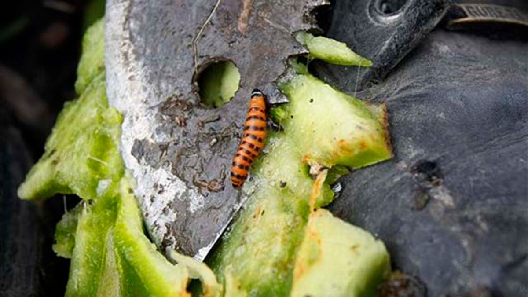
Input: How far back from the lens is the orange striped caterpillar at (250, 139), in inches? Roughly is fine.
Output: 13
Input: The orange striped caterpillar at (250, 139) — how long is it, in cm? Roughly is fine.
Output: 3
